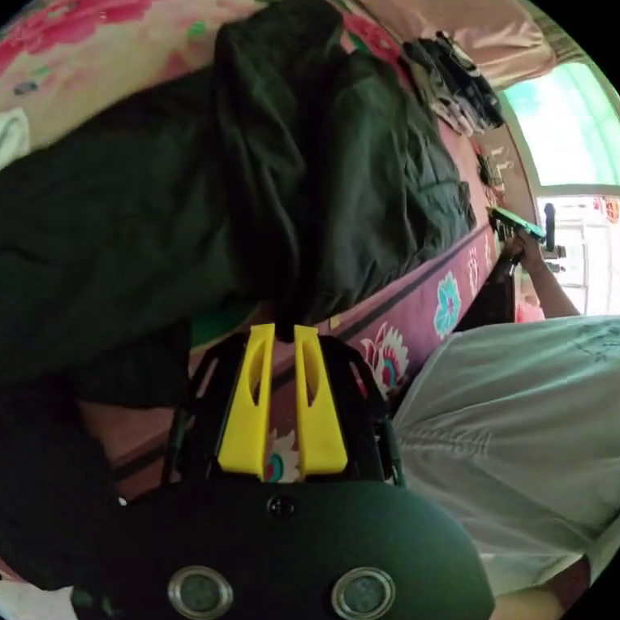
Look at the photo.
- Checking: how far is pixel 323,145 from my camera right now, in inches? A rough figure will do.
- ~9 in
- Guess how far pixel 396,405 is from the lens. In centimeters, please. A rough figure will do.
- ~43 cm
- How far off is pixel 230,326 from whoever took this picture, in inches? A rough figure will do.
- ~9 in
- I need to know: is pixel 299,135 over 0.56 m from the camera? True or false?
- false
